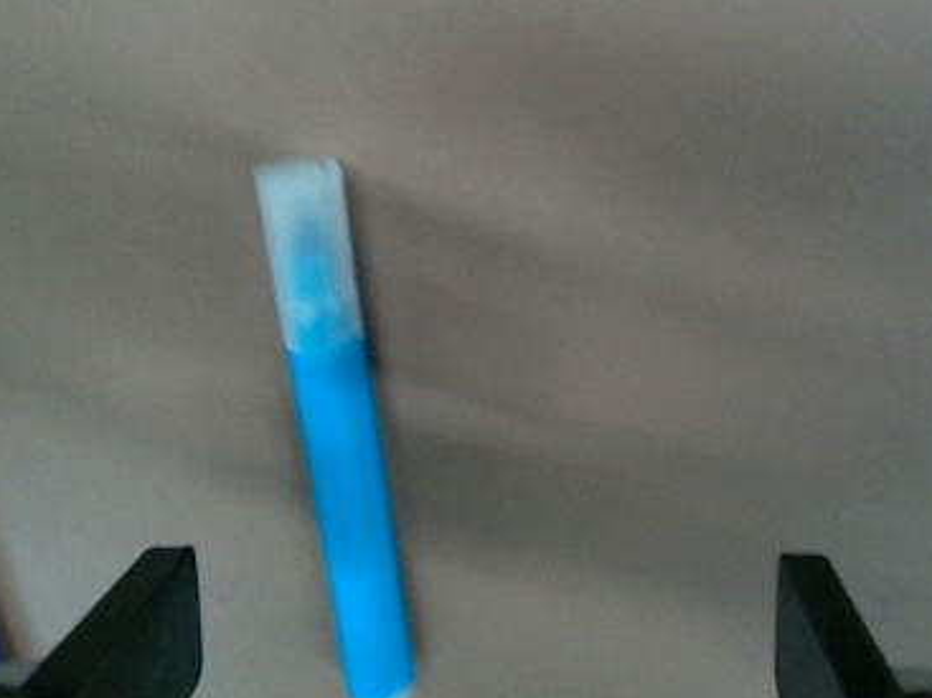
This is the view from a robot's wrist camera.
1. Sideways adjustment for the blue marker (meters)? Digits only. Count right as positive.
-0.036
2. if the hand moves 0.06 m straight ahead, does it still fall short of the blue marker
no
